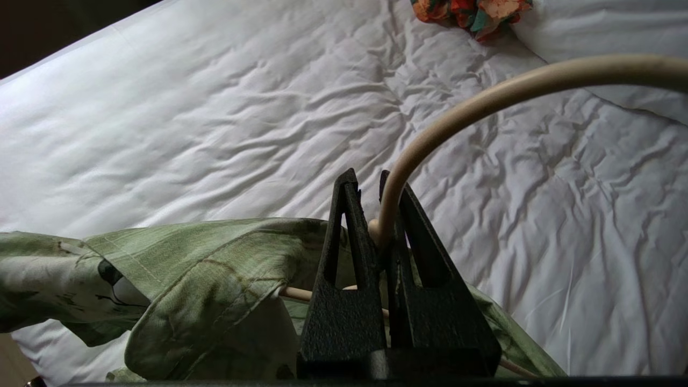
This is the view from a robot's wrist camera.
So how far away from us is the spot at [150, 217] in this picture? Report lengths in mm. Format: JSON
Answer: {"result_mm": 537}
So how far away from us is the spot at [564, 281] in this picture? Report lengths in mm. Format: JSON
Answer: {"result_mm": 561}
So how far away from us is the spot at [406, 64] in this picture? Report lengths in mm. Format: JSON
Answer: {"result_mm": 735}
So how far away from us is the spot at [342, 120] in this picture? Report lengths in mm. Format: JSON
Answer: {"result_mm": 654}
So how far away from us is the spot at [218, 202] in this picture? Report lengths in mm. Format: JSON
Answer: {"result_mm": 559}
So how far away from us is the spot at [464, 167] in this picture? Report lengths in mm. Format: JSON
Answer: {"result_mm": 637}
